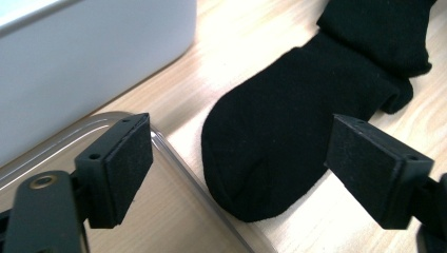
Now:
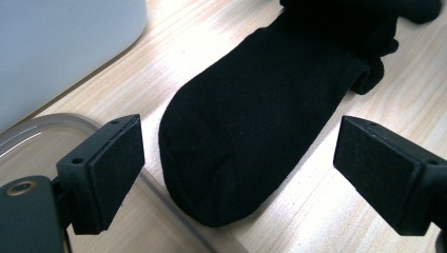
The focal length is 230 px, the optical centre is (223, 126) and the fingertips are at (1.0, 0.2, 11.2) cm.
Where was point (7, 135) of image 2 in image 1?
[68, 131]
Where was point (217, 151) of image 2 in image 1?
[252, 155]
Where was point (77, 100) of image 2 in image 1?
[131, 101]
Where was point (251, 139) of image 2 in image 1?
[283, 147]
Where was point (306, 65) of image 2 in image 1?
[337, 84]
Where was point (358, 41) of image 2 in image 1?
[389, 64]
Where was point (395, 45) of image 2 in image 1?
[428, 67]
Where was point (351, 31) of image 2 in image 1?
[382, 54]
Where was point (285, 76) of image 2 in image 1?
[317, 92]
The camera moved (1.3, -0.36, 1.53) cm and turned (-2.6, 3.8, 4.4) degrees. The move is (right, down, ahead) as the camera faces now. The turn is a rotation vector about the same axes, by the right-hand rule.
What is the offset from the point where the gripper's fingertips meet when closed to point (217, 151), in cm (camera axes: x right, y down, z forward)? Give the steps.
In image 1: (252, 155)
Lens distortion: small
Corrected for the turn = (252, 155) rotated by (2.6, -3.8, -4.4) degrees = (238, 143)
Shift in x = 238 - 217 = 21 px
Pixels from centre = 238 - 223 = 15 px
Depth = (focal length × move right - pixels from centre × move ahead) / shift = (230 × 1.3 - 15 × 1.53) / 21 = (299 - 22.95) / 21 = 276.05 / 21 = 13.1 cm
Right of the camera = (x - centre x) × depth / focal length = (217 - 223) × 13.1 / 230 = -0.3 cm
Down from the camera = (y - centre y) × depth / focal length = (151 - 126) × 13.1 / 230 = 1.4 cm
Offset = (right, down, depth) - fingertips = (-0.3, 1.4, 13.1) - (1.0, 0.2, 11.2) = (-1.3, 1.2, 1.9) cm
Between the fingers? maybe
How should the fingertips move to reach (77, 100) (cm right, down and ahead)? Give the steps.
In image 1: (131, 101)
Lens distortion: small
Corrected for the turn = (131, 101) rotated by (2.6, -3.8, -4.4) degrees = (110, 97)
Shift in x = 110 - 77 = 33 px
Pixels from centre = 110 - 223 = -113 px
Depth = (focal length × move right - pixels from centre × move ahead) / shift = (230 × 1.3 - (-113) × 1.53) / 33 = (299 - (-172.89)) / 33 = 471.89 / 33 = 14.3 cm
Right of the camera = (x - centre x) × depth / focal length = (77 - 223) × 14.3 / 230 = -9.1 cm
Down from the camera = (y - centre y) × depth / focal length = (100 - 126) × 14.3 / 230 = -1.6 cm
Offset = (right, down, depth) - fingertips = (-9.1, -1.6, 14.3) - (1.0, 0.2, 11.2) = (-10.1, -1.8, 3.1) cm
Between the fingers? no
